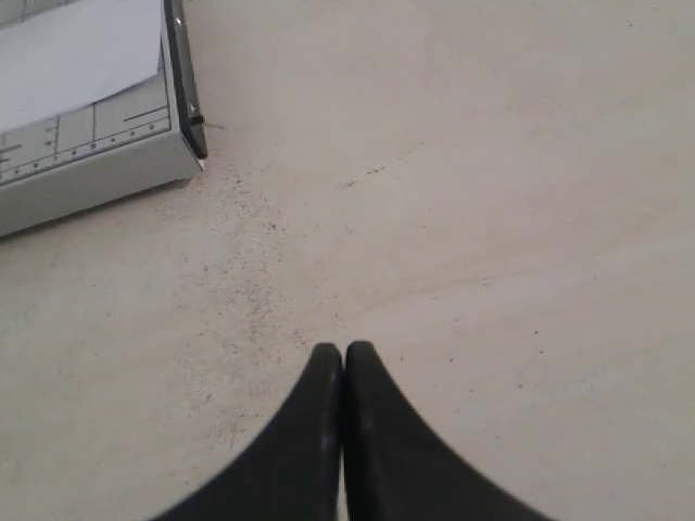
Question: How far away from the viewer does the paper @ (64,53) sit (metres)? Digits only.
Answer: 0.315

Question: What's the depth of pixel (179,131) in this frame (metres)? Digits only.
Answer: 0.260

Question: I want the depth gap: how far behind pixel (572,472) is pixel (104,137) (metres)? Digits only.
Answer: 0.084

